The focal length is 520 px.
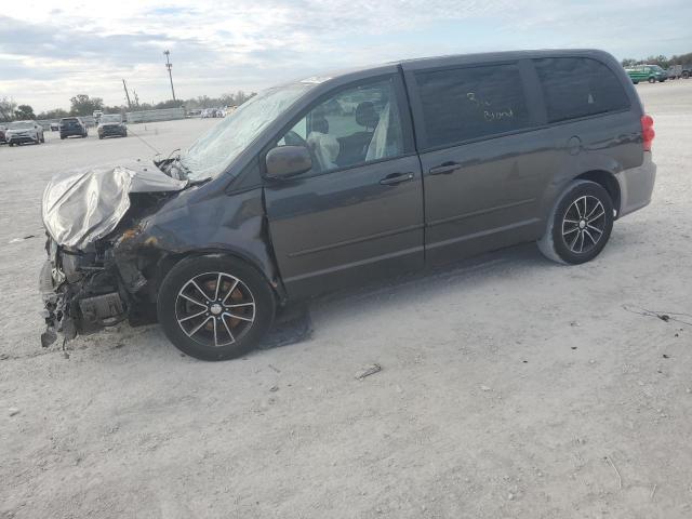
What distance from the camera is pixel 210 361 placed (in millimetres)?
3590

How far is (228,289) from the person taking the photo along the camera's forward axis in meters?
3.54

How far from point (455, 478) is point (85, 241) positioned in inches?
105

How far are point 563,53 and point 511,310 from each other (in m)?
2.34

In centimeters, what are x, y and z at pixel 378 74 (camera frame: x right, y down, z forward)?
(25, -138, 388)

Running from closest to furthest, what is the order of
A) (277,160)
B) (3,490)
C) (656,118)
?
(3,490) → (277,160) → (656,118)

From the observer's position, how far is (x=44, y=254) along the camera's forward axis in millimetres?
6398

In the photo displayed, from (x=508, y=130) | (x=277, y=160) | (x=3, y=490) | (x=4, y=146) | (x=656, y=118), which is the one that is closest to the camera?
(x=3, y=490)

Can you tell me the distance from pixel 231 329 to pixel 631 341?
2.66m

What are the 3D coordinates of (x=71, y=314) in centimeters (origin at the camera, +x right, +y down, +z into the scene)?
(-181, 36, 343)

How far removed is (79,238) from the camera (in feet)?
11.2

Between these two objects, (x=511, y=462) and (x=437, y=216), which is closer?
(x=511, y=462)

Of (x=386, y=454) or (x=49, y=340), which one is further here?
(x=49, y=340)

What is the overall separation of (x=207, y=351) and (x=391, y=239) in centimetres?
155

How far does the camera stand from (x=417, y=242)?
400 cm

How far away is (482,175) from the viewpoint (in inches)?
161

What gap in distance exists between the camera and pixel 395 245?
3.92 m

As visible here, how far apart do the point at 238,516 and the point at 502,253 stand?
378 cm

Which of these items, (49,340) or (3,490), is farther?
(49,340)

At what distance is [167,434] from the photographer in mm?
2867

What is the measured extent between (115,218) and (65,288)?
0.61 m

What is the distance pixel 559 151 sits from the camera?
4371 mm

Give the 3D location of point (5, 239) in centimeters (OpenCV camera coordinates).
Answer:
(-479, -28, 732)
